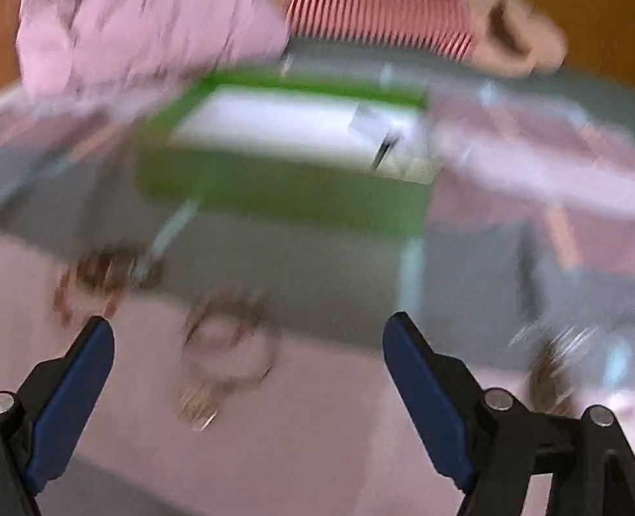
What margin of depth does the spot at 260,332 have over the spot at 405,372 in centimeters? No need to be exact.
16
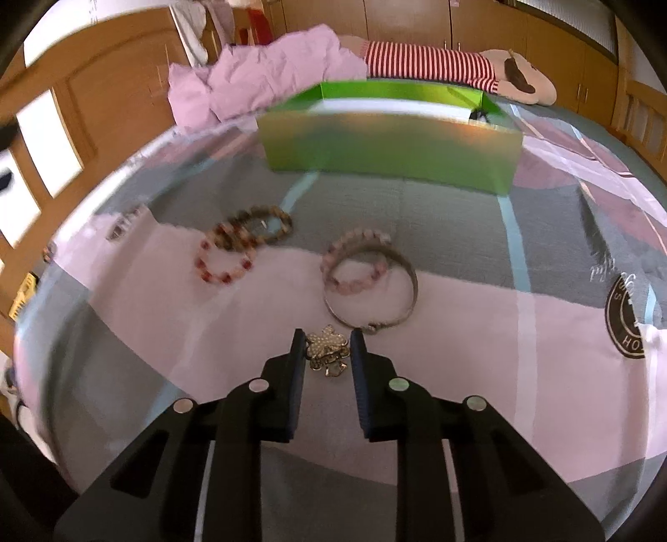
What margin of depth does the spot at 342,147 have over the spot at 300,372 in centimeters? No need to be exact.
14
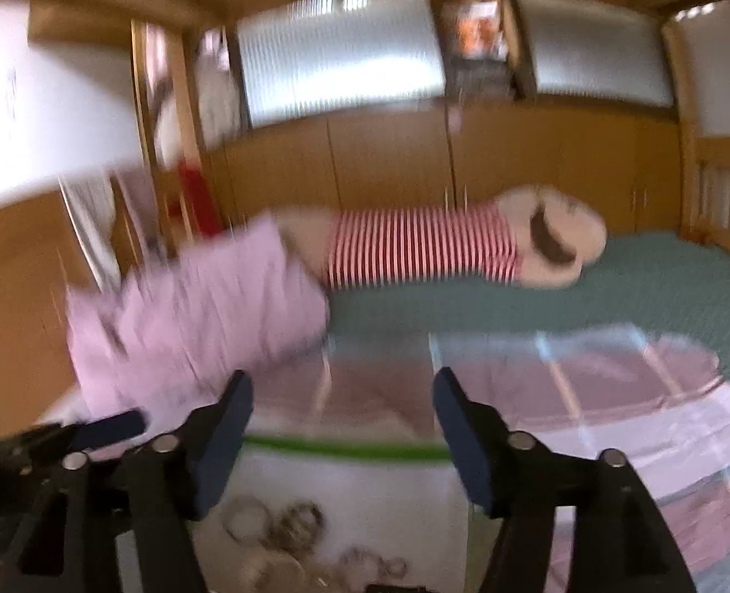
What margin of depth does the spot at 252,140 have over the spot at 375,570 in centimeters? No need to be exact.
79
